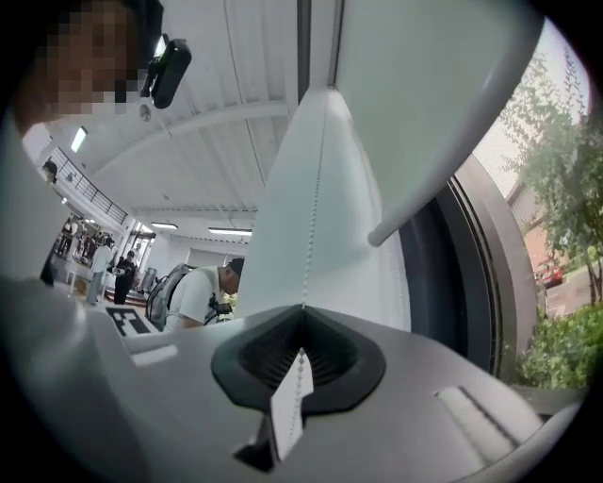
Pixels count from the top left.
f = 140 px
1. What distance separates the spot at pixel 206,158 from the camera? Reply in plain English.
It's roughly 1.66 m from the lens.
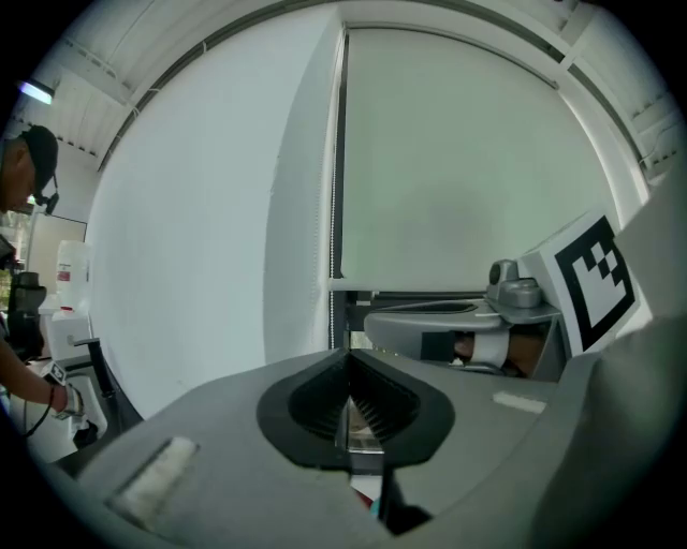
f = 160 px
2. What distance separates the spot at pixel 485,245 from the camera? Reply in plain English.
It's roughly 0.25 m from the lens.
